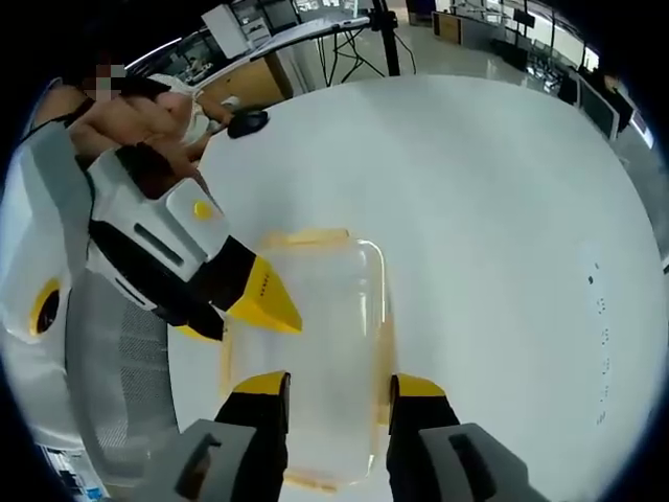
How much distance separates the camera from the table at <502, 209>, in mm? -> 191
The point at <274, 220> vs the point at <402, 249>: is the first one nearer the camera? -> No.
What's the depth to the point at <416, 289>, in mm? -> 191
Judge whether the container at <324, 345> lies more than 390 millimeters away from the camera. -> No.
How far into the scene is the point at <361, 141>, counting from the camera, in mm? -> 268
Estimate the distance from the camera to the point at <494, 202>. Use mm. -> 196
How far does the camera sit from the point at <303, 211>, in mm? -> 249
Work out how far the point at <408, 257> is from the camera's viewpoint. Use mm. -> 202
